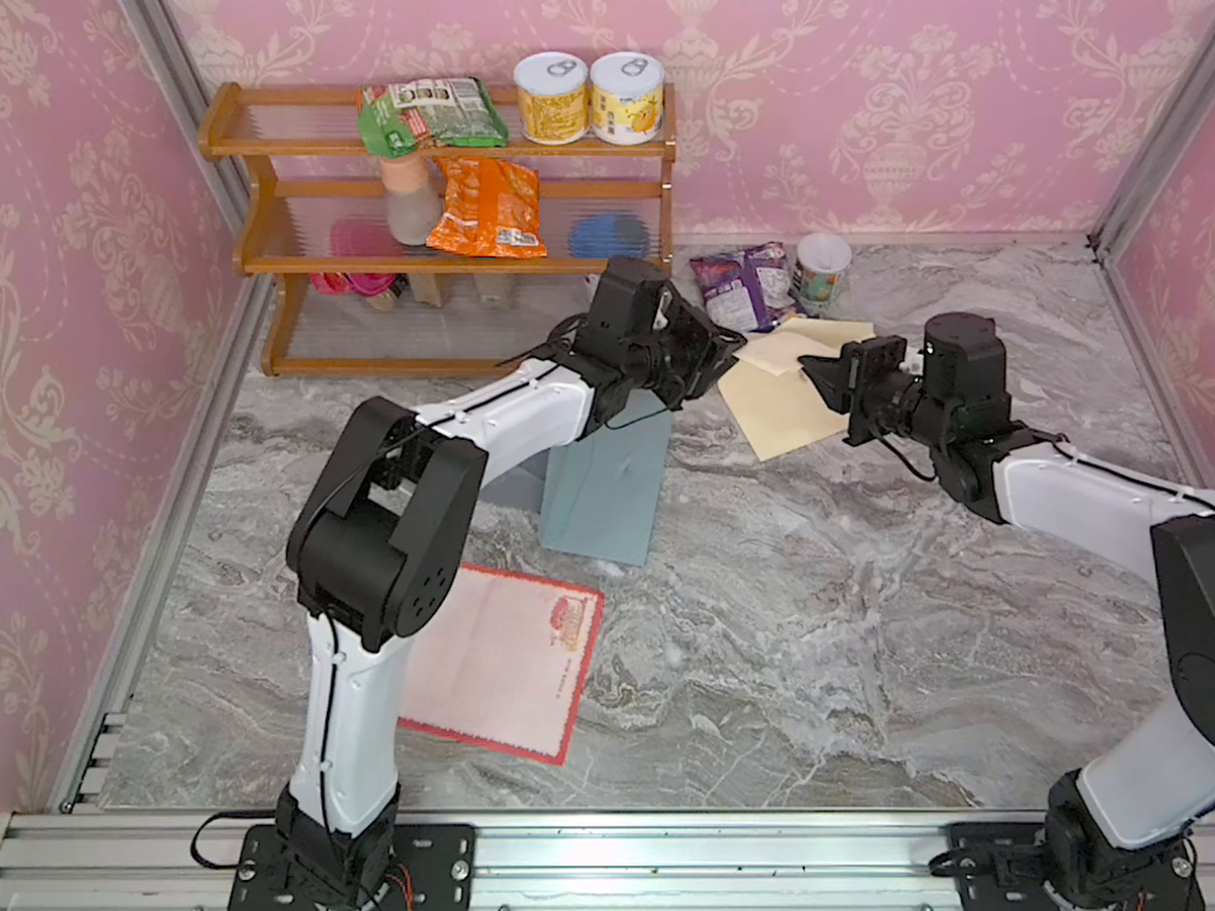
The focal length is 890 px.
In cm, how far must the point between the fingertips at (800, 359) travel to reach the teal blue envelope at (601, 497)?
26.7
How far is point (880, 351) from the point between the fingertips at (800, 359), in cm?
10.7
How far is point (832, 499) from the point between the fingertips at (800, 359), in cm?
17.4
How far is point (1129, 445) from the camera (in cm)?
102.3
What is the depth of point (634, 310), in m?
0.788
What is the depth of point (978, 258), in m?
1.211
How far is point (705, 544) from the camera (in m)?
0.947
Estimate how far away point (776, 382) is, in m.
1.065
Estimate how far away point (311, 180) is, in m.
1.163
